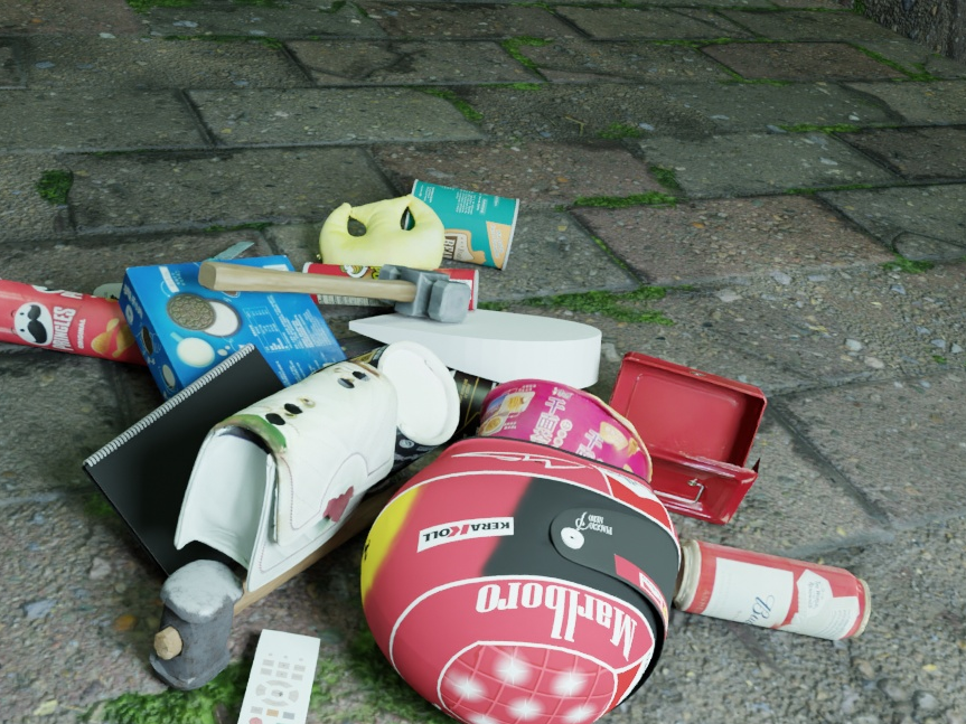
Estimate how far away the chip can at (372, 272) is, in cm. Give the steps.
Opposite edges: (303, 269), (478, 276)
Real size across the view ≈ 21.8 cm
Apparent size = √((478 − 303)² + (276 − 269)²) = 175 px
Focal length ≈ 1030 px
Depth = focal length × real size / apparent size = 1030 × 21.8 / 175 = 128.3 cm
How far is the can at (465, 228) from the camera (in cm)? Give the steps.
Opposite edges: (410, 193), (517, 214)
Real size across the view ≈ 15.0 cm
Apparent size = √((517 − 410)² + (214 − 193)²) = 109 px
Depth = focal length × real size / apparent size = 1030 × 15.0 / 109 = 141.7 cm
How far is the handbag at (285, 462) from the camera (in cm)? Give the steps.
Opposite edges: (177, 548), (381, 370)
Real size across the view ≈ 22.1 cm
Apparent size = √((381 − 177)² + (548 − 370)²) = 271 px
Depth = focal length × real size / apparent size = 1030 × 22.1 / 271 = 84.0 cm
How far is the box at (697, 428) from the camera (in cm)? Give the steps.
Opposite edges: (609, 400), (754, 442)
Real size across the view ≈ 15.7 cm
Apparent size = √((754 − 609)² + (442 − 400)²) = 151 px
Depth = focal length × real size / apparent size = 1030 × 15.7 / 151 = 107.1 cm
